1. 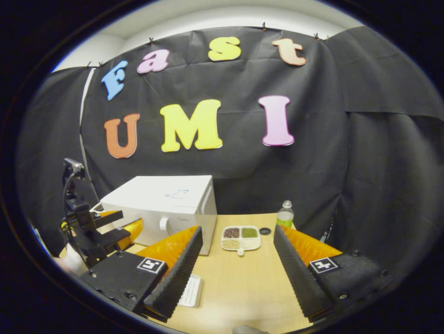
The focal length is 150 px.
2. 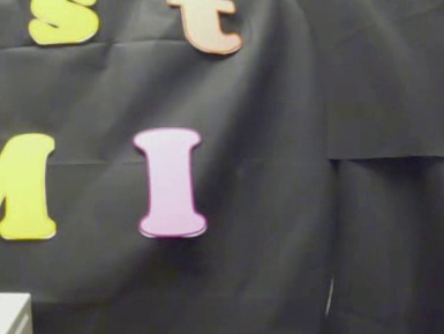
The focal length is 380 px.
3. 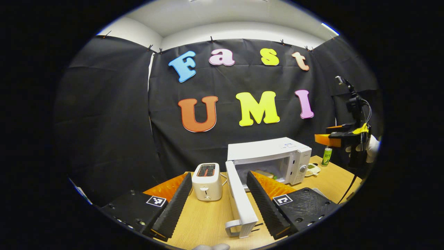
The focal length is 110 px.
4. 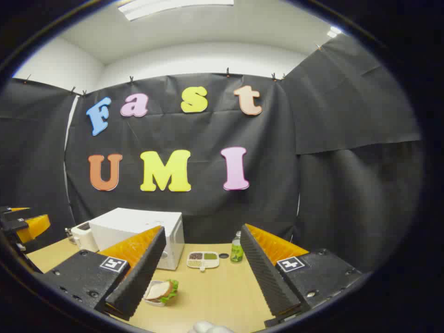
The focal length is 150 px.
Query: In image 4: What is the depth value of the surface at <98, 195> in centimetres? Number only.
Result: 85.9
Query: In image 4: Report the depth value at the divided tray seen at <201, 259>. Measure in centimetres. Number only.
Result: 60.9
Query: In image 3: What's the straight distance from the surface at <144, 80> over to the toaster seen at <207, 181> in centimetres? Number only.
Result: 93.2
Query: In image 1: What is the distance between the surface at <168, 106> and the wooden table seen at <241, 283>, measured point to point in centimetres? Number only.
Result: 100.6
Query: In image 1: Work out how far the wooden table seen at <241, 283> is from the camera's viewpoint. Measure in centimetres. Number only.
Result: 33.3
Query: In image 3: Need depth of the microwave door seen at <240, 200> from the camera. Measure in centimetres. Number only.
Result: 18.8
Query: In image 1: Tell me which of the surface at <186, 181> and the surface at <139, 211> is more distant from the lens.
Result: surface at <186, 181>
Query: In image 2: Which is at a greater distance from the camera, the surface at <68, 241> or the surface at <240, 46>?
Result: surface at <240, 46>
